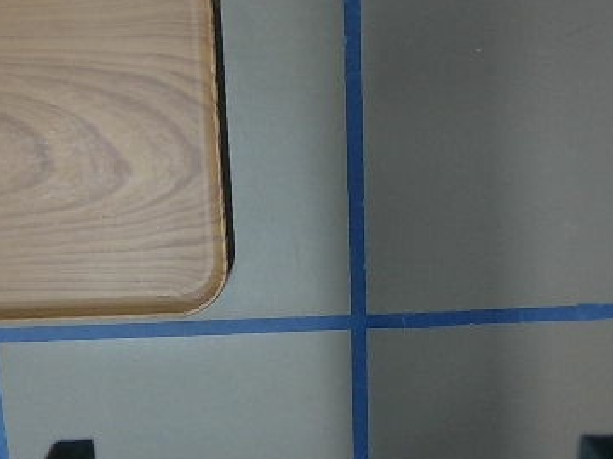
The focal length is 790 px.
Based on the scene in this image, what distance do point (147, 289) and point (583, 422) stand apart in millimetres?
298

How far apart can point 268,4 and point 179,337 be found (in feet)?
0.716

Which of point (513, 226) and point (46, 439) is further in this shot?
point (46, 439)

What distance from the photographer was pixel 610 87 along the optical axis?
1.540ft

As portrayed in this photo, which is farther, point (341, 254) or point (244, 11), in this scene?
point (341, 254)

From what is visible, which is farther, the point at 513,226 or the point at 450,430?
the point at 450,430

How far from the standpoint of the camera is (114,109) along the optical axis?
46.4 cm

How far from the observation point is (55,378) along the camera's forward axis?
20.37 inches

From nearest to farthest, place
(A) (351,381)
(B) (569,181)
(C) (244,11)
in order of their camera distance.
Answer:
(C) (244,11) → (B) (569,181) → (A) (351,381)

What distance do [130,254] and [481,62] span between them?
24.4cm

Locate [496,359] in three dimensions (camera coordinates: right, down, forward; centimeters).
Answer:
(12.2, 8.3, 52.1)

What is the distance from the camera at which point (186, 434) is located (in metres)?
0.532

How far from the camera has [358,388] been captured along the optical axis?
1.722ft

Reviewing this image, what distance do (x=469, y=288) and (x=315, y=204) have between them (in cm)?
11.1

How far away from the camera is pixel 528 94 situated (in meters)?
0.469

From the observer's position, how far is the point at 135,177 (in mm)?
477

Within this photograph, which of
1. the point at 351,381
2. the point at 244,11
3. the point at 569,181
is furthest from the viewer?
the point at 351,381

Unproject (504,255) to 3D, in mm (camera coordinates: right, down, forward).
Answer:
(123, 16, 500)

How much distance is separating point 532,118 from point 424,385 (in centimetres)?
18.5

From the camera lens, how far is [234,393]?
52.4 cm

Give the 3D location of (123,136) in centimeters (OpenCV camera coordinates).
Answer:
(-11.1, -5.6, 46.9)

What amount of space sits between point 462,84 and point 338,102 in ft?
0.244

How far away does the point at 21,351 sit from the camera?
511 millimetres
